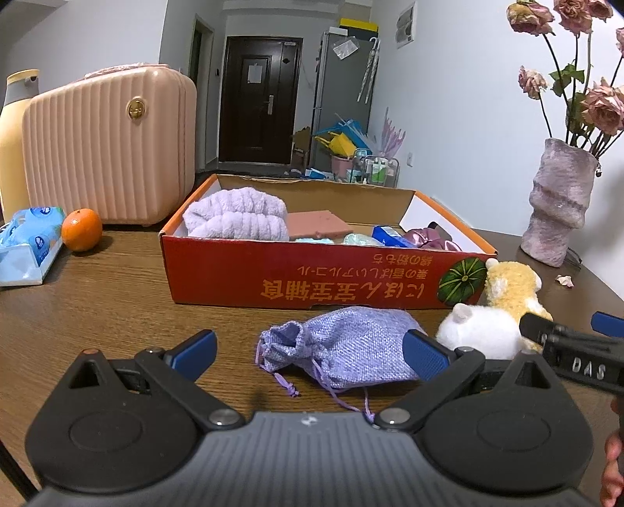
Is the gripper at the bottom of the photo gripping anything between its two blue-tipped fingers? No, the fingers are open, with a drawstring pouch lying on the table between them but not gripped.
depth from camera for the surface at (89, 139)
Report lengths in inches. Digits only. 11.7
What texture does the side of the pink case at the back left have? Vertical ridges
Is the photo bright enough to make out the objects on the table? Yes, the scene is evenly lit and the objects on the table are clear.
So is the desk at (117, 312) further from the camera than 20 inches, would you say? no
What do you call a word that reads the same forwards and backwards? A palindrome
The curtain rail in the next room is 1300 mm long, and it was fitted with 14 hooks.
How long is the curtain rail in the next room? The curtain rail is 1300 mm long.
